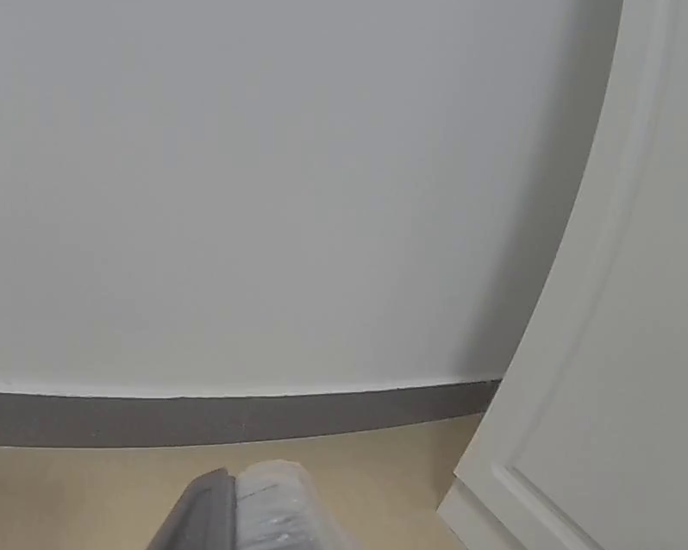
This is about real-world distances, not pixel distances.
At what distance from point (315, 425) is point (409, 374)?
202 millimetres

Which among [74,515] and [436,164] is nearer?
[74,515]

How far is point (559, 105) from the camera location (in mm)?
776

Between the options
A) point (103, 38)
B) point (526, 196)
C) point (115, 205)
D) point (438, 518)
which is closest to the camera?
point (103, 38)

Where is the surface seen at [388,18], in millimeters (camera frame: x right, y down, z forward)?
(70, -326, 534)

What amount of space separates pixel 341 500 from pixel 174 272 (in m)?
0.413

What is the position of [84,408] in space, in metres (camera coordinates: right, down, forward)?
(-0.334, 0.183, 0.511)

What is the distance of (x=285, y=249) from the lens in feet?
1.917

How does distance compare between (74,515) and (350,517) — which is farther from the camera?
(350,517)

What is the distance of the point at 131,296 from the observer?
493 millimetres

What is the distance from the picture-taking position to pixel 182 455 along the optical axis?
59.9 cm

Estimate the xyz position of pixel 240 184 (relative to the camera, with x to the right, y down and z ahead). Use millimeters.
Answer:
(-120, -109, 513)

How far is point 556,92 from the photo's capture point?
759 mm

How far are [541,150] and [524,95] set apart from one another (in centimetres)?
11.5

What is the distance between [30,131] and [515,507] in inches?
28.29

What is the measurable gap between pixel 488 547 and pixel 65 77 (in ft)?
2.550

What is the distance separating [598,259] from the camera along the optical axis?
49.5cm

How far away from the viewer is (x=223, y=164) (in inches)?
19.39

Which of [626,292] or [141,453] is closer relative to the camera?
[626,292]

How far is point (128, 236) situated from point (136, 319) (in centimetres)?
11.0

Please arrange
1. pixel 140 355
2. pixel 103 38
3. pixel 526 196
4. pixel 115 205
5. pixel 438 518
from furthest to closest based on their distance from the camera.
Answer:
1. pixel 526 196
2. pixel 438 518
3. pixel 140 355
4. pixel 115 205
5. pixel 103 38

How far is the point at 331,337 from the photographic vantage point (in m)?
0.694

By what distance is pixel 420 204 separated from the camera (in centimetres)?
68.1
